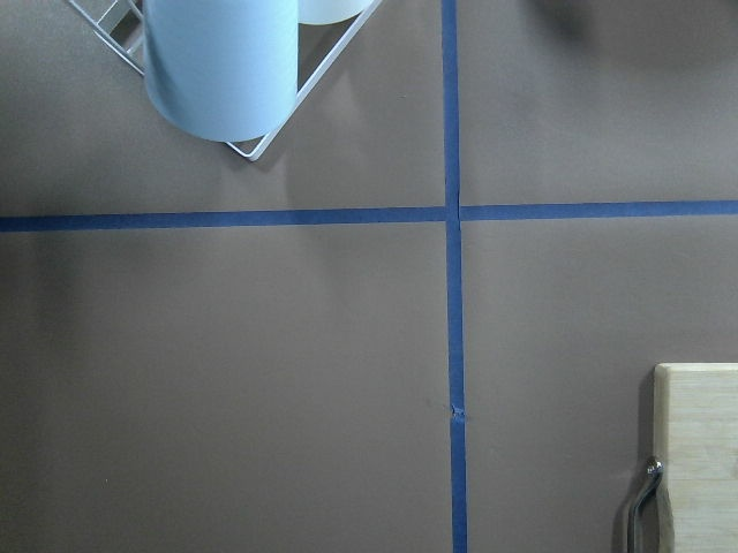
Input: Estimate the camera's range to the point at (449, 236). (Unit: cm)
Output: 35.7
